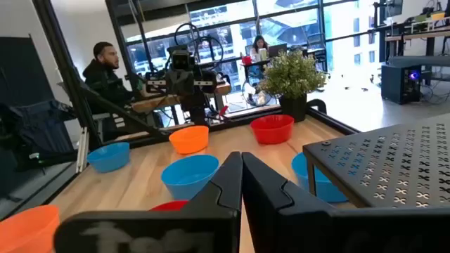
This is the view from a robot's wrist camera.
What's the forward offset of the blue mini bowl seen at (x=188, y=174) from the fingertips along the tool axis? Approx. 0.334 meters.
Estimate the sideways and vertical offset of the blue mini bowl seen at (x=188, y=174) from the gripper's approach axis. The sideways and vertical offset from the gripper's axis to the blue mini bowl seen at (x=188, y=174) is 0.089 meters left and 0.218 meters down.
